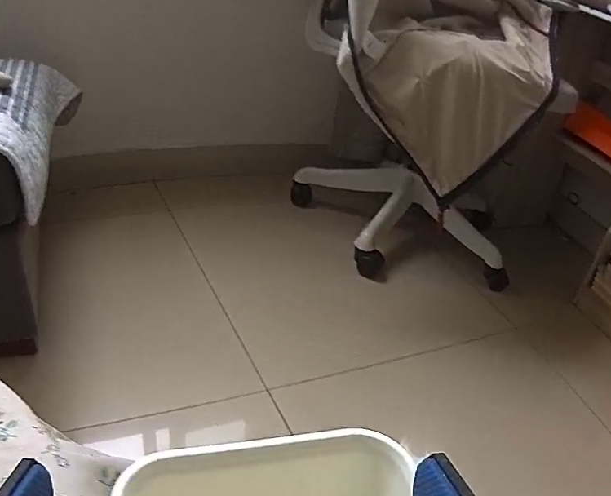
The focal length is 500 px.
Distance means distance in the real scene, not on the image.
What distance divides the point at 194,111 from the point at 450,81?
70.4cm

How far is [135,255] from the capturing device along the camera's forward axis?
38.73 inches

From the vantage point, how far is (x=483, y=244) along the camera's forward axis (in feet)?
3.688

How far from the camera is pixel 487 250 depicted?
1.121 meters

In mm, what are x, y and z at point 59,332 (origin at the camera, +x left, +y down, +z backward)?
(406, 132, -757)

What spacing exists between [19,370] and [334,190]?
37.47 inches

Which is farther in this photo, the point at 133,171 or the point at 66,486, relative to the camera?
the point at 133,171

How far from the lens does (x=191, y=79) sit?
47.48 inches

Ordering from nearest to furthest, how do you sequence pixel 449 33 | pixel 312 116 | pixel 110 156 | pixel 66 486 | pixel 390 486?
pixel 66 486 < pixel 390 486 < pixel 449 33 < pixel 110 156 < pixel 312 116

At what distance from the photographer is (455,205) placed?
4.352ft

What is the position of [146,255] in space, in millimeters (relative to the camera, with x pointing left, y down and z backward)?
(320, 11, -985)

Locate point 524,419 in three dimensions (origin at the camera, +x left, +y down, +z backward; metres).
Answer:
(-0.397, 0.283, -0.793)

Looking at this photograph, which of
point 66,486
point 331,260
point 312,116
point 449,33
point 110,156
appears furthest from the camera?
point 312,116

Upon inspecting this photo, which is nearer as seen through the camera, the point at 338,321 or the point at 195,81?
the point at 338,321

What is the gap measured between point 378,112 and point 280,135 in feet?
2.081

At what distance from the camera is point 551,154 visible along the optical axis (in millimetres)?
1406

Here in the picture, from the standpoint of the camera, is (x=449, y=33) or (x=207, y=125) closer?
(x=449, y=33)

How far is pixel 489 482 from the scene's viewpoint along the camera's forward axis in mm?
667

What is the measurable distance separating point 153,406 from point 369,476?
16.10 inches

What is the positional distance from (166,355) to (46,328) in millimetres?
217

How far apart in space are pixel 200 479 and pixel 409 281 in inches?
32.22

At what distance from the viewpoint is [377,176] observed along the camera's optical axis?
1.246 meters

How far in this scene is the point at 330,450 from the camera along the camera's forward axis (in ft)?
1.191
